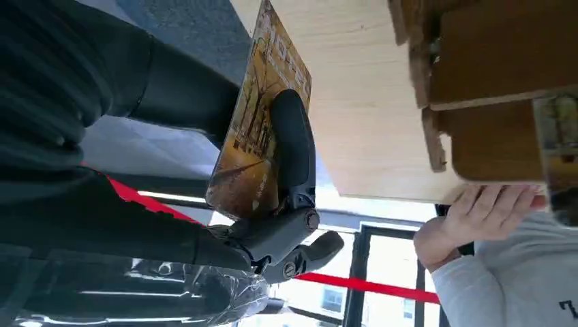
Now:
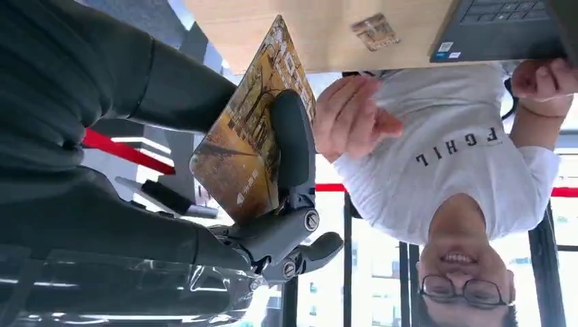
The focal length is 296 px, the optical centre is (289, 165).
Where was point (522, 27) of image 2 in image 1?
out of view
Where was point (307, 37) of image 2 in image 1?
[432, 174]
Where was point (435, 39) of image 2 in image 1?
out of view
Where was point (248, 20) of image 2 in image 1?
[372, 157]
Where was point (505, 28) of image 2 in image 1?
out of view
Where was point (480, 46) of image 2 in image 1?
out of view
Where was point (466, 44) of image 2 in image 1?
out of view
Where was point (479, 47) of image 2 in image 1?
out of view
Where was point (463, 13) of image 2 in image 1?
out of view
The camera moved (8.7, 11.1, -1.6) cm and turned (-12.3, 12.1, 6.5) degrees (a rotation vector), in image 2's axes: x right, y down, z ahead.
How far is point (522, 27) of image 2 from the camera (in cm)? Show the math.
Match in image 1: out of view, so can't triangulate
Depth ≈ 41.6 cm
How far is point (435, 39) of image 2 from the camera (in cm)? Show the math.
Match in image 1: out of view, so can't triangulate
Depth ≈ 48.1 cm
